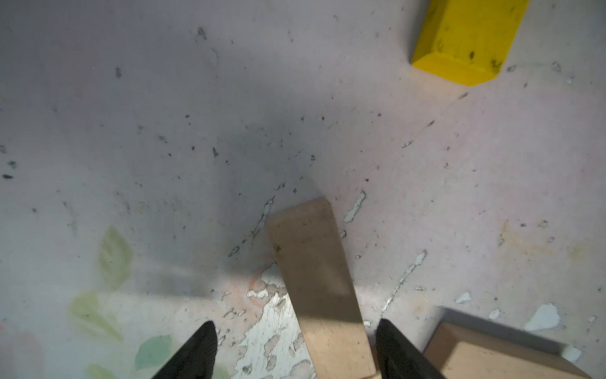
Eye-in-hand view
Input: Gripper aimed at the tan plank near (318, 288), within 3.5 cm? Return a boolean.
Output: true
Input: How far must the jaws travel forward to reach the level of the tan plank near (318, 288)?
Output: 7 mm
